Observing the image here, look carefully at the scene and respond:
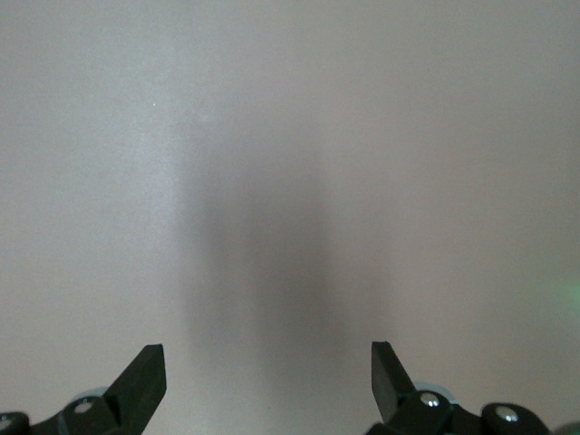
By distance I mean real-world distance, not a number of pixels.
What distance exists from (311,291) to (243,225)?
106mm

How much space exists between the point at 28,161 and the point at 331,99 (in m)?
0.296

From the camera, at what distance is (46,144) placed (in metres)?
0.318

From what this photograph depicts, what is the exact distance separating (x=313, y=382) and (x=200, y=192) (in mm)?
248

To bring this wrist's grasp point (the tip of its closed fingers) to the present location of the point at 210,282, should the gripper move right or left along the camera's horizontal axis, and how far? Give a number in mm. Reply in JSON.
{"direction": "left", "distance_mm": 74}

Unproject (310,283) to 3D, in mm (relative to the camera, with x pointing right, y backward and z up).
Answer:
(20, -387, -71)

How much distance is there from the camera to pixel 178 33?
1.090 ft

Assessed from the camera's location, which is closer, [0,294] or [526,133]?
[0,294]

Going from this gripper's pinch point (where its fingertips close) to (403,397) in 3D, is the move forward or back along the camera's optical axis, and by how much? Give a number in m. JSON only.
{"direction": "back", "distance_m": 0.051}

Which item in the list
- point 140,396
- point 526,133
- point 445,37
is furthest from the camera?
point 526,133

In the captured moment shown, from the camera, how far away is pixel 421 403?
10.2 centimetres

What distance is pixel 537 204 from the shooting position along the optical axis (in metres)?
0.443

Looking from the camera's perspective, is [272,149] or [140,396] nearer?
[140,396]

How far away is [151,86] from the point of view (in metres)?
0.332

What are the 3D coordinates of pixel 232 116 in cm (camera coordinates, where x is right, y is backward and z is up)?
(-6.0, -35.1, 10.3)

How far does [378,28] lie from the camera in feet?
1.226

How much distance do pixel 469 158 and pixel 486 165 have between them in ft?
0.082

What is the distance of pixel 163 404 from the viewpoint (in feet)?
1.202

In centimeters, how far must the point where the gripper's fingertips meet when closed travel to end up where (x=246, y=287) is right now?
21.3

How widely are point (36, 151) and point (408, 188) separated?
14.82 inches

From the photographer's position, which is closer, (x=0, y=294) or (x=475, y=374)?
(x=0, y=294)

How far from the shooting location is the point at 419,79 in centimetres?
39.0

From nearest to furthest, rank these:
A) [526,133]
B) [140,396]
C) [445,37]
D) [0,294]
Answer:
[140,396], [0,294], [445,37], [526,133]

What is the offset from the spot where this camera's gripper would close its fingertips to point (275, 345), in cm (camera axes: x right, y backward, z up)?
(-0.8, -22.2, -8.0)

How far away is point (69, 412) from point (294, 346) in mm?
310

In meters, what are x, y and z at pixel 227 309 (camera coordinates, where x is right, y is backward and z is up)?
(-0.069, -0.371, -0.096)

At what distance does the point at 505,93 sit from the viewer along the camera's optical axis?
0.416 metres
